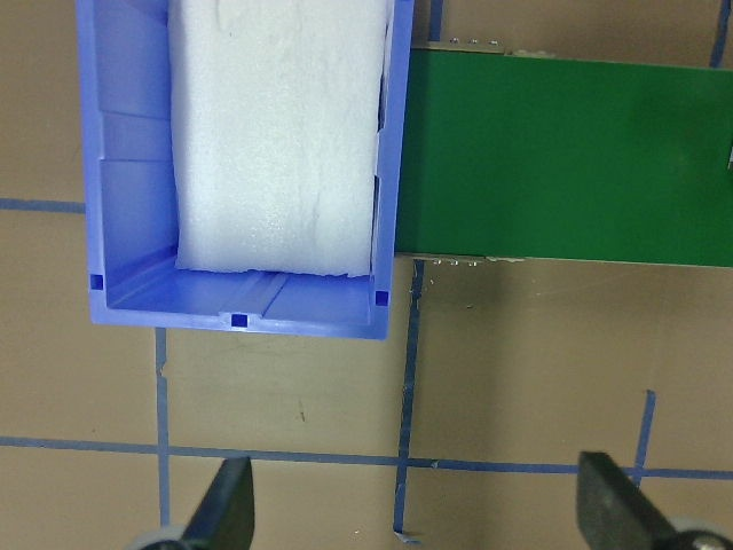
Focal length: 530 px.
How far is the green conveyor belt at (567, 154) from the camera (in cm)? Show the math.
Actual span ≈ 14.5 cm
Opposite edges: (564, 257), (571, 61)
Span in pixels = sqrt((571 - 564)^2 + (257 - 61)^2) = 196 px
Distance = focal length * actual span / span in pixels = 530 * 14.5 / 196 = 39.2 cm
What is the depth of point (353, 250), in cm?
45.6
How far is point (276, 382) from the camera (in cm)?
51.7
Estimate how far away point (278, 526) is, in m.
0.552
